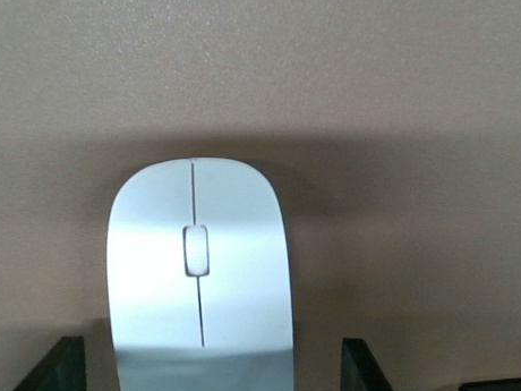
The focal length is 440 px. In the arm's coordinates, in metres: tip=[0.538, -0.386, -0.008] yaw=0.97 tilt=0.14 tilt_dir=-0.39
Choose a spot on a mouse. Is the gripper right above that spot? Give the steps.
Mouse: at (201, 314)
Going straight down, the gripper lands at: (213, 348)
Offset right in the image ≈ -0.003 m
Offset up in the image ≈ 0.024 m
Image right, in the arm's axes = (cos(yaw), sin(yaw)) = (cos(0.97), sin(0.97)) = (0.565, 0.825)
Image up, in the arm's axes = (-sin(yaw), cos(yaw)) = (-0.825, 0.565)
Move = offset right * image right + offset up * image up = -0.003 * (0.565, 0.825) + 0.024 * (-0.825, 0.565) = (-0.021, 0.011) m
Target = tip + move = (0.538, -0.386) + (-0.021, 0.011) = (0.517, -0.375) m
Length of the move = sqrt((-0.021)^2 + 0.011^2) = 0.024 m
Lined up (within 0.02 m)? 0.024 >= 0.02, so no
